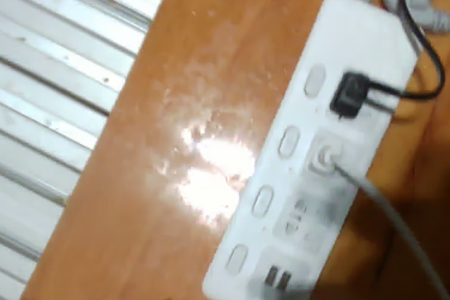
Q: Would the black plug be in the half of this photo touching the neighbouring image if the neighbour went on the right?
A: yes
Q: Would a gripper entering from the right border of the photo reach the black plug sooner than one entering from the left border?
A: yes
